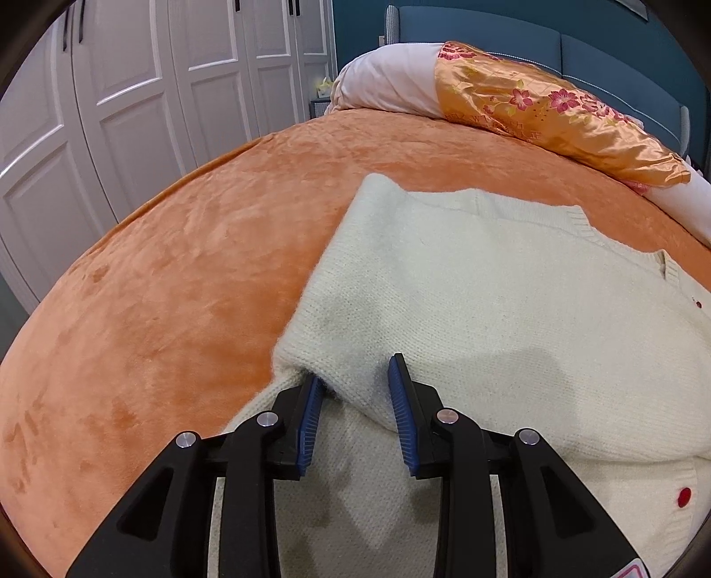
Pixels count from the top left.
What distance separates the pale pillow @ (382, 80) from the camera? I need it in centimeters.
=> The camera is 58.5 cm from the pale pillow @ (382, 80).
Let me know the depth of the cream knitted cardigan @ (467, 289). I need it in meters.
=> Estimated at 0.136 m.
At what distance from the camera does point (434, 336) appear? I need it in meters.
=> The camera is 0.118 m from point (434, 336).
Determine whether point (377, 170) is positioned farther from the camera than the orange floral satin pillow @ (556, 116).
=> nope
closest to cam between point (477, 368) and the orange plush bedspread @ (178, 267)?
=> Point (477, 368).
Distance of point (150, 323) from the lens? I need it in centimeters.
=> It's roughly 13.8 cm from the lens.
